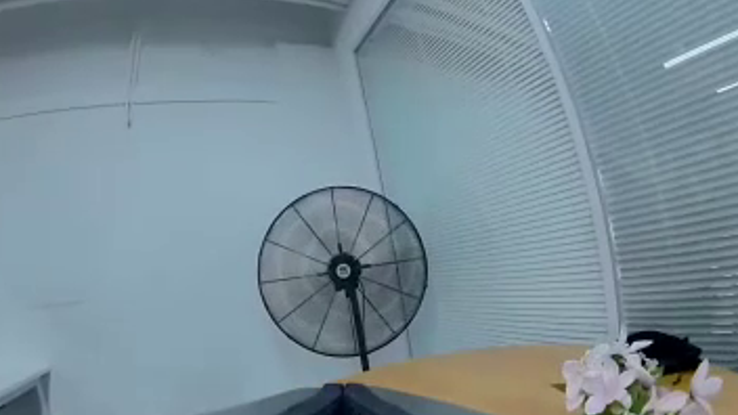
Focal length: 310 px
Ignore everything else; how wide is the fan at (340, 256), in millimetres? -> Probably around 751 millimetres.
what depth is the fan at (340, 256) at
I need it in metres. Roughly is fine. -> Roughly 1.48 metres from the viewpoint.
